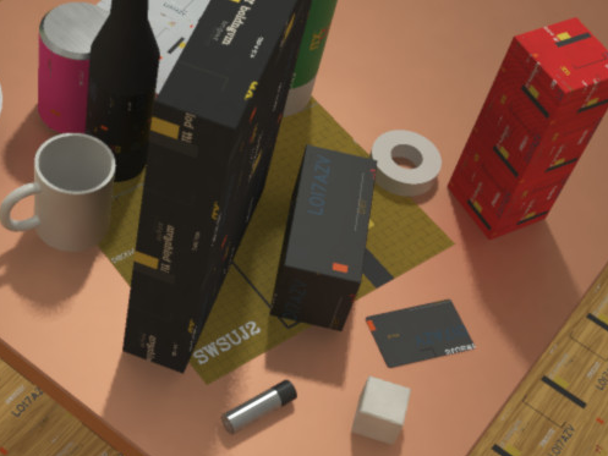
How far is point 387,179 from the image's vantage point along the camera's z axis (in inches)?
45.13

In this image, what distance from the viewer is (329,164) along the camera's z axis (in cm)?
106.2

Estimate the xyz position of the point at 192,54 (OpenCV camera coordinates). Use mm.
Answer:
(-74, -115, 788)

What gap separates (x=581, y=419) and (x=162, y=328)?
4.120 feet

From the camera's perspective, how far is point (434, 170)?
115.9cm

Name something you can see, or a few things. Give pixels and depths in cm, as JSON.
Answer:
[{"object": "box", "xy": [217, 141], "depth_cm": 76.7}, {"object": "cube", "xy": [381, 410], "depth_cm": 96.3}, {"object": "mug", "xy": [64, 209], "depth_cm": 99.7}]

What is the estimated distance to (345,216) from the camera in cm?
102.8

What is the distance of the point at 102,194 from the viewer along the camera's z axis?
100.0 centimetres

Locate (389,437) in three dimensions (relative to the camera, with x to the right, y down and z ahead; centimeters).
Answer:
(6.9, 17.0, 97.7)

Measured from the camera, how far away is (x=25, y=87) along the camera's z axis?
45.36 inches

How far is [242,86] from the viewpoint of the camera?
77.9 cm

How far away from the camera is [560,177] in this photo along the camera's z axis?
1115 mm
